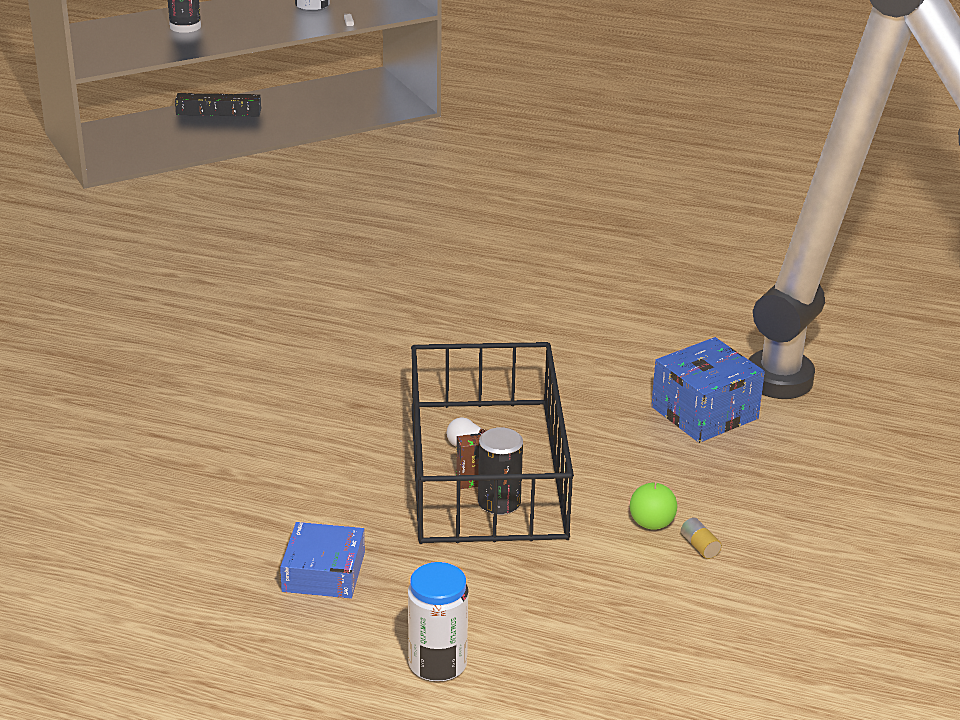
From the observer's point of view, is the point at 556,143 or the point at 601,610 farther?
the point at 556,143

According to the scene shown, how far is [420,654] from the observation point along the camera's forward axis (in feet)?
7.62

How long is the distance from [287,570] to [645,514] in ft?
1.76

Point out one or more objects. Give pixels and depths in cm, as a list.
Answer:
- box (323, 560): 248.2 cm
- can (500, 460): 259.3 cm

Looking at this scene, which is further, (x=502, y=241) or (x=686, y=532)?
(x=502, y=241)

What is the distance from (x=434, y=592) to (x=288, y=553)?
31.0 cm

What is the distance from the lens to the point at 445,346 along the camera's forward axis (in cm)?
282.5

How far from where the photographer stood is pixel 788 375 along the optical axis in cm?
292.8

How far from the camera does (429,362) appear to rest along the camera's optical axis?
3007mm

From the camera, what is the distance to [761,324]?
9.460ft

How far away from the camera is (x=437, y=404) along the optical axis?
9.470ft

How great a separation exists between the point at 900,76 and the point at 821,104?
26.7 centimetres

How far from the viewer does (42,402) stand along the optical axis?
9.467 feet

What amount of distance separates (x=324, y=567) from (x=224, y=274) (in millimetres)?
936

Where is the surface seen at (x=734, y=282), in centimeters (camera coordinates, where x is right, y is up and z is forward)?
(47.5, 14.5, 325.4)

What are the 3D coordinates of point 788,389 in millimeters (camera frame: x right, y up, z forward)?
(516, -49, 2915)

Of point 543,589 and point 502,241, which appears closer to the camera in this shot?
point 543,589

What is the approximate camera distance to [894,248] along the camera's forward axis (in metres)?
3.37
